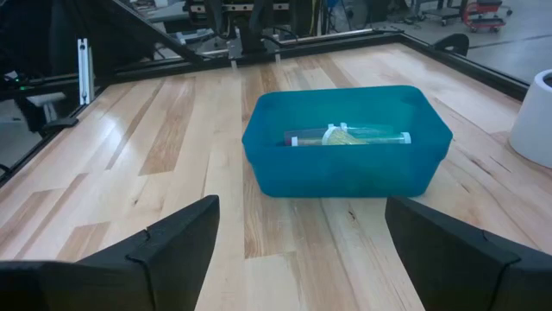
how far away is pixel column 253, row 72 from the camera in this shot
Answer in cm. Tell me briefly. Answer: From where the picture was taken, pixel column 253, row 72 is about 61.8 cm away.
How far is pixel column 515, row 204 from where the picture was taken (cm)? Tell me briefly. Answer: The distance between the lens and pixel column 515, row 204 is 25.3 cm.
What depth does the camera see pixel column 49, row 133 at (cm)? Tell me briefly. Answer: The distance between the lens and pixel column 49, row 133 is 48.5 cm.
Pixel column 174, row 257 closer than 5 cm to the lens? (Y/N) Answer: N
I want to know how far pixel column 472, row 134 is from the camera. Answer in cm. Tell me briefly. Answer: From the viewpoint of this photo, pixel column 472, row 134 is 34.4 cm away.
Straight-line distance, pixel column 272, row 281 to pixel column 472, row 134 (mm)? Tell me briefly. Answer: Pixel column 272, row 281 and pixel column 472, row 134 are 303 mm apart.
